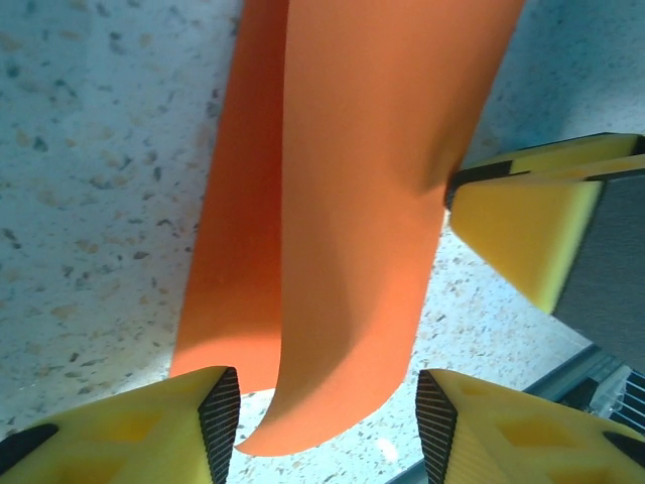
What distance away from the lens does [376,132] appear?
11.3 cm

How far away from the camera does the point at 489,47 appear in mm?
132

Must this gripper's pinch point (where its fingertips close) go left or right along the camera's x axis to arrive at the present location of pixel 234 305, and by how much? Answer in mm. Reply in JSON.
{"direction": "left", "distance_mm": 25}

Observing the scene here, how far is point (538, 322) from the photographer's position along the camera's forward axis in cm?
26.4

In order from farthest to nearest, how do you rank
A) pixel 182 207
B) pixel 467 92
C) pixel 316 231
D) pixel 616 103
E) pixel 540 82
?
pixel 616 103 > pixel 540 82 > pixel 467 92 > pixel 316 231 > pixel 182 207

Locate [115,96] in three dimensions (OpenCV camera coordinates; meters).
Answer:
(-0.039, -0.028, 0.074)

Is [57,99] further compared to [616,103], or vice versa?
[616,103]

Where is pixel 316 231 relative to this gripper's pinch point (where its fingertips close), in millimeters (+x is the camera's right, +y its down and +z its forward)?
(-3, -37, 20)

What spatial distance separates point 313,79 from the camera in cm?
9.7

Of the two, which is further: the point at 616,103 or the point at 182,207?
the point at 616,103

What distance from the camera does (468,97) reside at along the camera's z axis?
13.4 centimetres

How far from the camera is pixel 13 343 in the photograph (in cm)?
7.8

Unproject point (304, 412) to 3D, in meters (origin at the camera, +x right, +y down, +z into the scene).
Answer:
(-0.006, 0.059, 0.135)

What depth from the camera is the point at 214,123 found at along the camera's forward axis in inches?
3.42

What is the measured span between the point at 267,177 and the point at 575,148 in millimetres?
110

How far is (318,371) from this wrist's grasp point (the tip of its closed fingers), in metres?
0.04

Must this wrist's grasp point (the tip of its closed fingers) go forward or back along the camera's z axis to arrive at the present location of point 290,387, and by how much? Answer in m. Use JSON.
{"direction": "forward", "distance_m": 0.033}

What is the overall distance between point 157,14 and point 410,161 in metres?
0.08

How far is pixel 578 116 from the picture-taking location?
19.4 cm

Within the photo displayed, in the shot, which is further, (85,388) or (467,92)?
(467,92)

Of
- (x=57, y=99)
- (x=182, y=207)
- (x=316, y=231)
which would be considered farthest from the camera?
(x=316, y=231)

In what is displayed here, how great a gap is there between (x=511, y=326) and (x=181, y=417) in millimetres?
221

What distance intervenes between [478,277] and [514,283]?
0.281ft

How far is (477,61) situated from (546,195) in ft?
0.20

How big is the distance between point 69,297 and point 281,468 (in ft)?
0.34

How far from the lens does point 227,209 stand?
0.316 feet

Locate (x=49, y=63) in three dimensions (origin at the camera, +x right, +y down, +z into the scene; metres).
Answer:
(-0.047, -0.031, 0.067)
